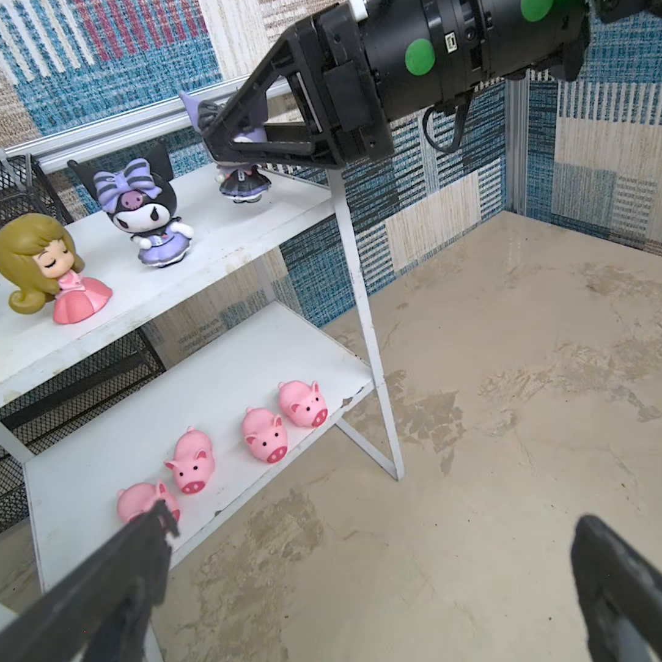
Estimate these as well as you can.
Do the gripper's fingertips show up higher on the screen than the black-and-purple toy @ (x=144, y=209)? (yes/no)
no
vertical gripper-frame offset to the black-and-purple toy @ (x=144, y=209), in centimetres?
2.8 cm up
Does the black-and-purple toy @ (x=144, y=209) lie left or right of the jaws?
left
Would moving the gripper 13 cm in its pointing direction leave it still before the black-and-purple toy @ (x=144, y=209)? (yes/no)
yes
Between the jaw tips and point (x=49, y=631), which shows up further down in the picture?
point (x=49, y=631)
